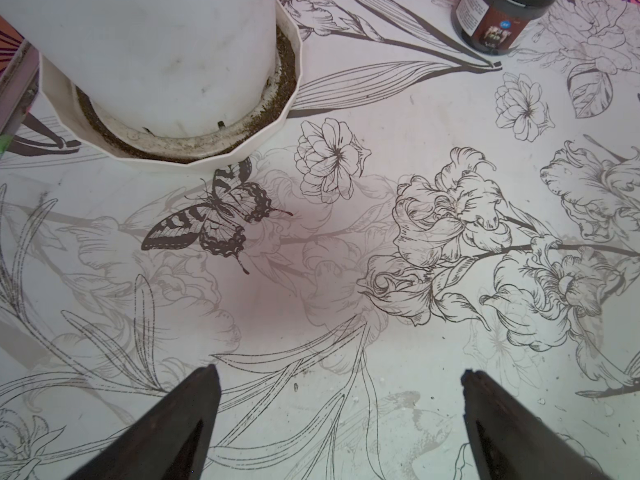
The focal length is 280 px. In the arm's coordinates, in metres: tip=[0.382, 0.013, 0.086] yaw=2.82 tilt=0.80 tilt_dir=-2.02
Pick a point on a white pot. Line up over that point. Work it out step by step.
White pot: at (167, 53)
Where the gripper would land: (325, 361)
Offset right in the image ≈ -0.083 m
Offset up in the image ≈ 0.131 m
Image right, in the arm's axes = (cos(yaw), sin(yaw)) = (cos(2.82), sin(2.82)) = (-0.949, 0.316)
Image up, in the arm's axes = (-sin(yaw), cos(yaw)) = (-0.316, -0.949)
Move = offset right × image right + offset up × image up = -0.083 × (-0.949, 0.316) + 0.131 × (-0.316, -0.949) = (0.037, -0.151) m
New position = tip + move = (0.382, 0.013) + (0.037, -0.151) = (0.419, -0.138) m
Length of the move = √(0.037² + (-0.151)²) = 0.155 m
Lined up already (within 0.02 m)? 0.155 ≥ 0.02, so no
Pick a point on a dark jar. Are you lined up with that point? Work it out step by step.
Dark jar: at (492, 12)
Where the gripper would land: (325, 361)
Offset right in the image ≈ 0.126 m
Offset up in the image ≈ 0.242 m
Image right, in the arm's axes = (cos(yaw), sin(yaw)) = (cos(2.82), sin(2.82)) = (-0.949, 0.316)
Image up, in the arm's axes = (-sin(yaw), cos(yaw)) = (-0.316, -0.949)
Move = offset right × image right + offset up × image up = 0.126 × (-0.949, 0.316) + 0.242 × (-0.316, -0.949) = (-0.196, -0.190) m
New position = tip + move = (0.382, 0.013) + (-0.196, -0.190) = (0.186, -0.177) m
Length of the move = √((-0.196)² + (-0.190)²) = 0.273 m
Lined up (within 0.02 m)? 0.273 ≥ 0.02, so no
